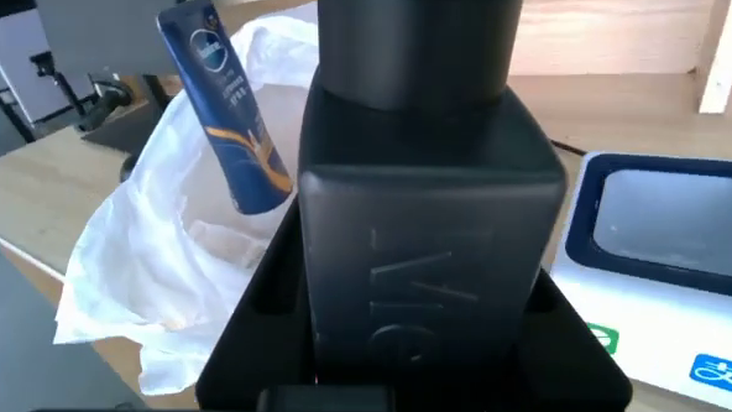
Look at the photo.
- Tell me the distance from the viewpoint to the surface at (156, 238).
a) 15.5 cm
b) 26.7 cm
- b) 26.7 cm
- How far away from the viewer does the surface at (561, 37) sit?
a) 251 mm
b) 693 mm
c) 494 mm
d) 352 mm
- c) 494 mm
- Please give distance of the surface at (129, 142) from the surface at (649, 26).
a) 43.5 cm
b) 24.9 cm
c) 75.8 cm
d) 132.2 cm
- c) 75.8 cm
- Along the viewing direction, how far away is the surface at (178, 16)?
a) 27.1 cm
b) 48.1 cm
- a) 27.1 cm
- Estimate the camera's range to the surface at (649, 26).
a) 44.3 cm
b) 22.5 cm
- a) 44.3 cm
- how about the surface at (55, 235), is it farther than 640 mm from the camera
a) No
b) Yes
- a) No
